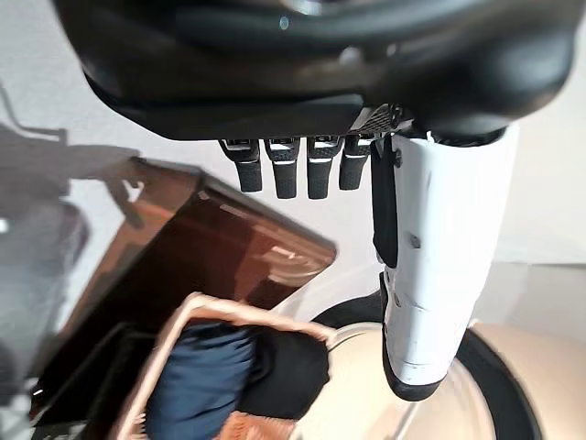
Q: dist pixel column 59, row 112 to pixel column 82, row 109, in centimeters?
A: 3.1
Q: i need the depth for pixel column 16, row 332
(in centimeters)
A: 43.9
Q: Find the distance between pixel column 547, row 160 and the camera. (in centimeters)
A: 103.0
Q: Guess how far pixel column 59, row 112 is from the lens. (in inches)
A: 18.0
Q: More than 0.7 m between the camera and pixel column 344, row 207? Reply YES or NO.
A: YES
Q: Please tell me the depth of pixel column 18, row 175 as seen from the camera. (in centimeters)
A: 42.8
